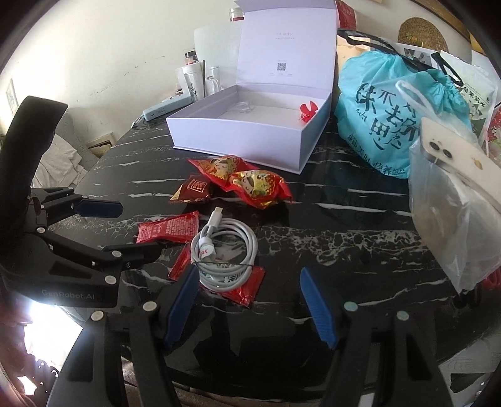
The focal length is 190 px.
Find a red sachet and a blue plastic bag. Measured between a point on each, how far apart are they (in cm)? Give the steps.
Red sachet: pixel (260, 188), depth ≈ 17.6 cm
Blue plastic bag: pixel (376, 122), depth ≈ 16.8 cm
Difference in the image plane ≈ 16.2 cm
Depth difference = 17.6 - 16.8 = 0.8 cm
Distance = sqrt(difference in the image plane^2 + depth difference^2) = sqrt(16.2^2 + 0.8^2) = 16.2 cm
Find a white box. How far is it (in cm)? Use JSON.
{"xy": [266, 144], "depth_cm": 21.9}
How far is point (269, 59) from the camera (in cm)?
31.6
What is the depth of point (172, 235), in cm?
17.4
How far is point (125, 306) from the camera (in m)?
0.138
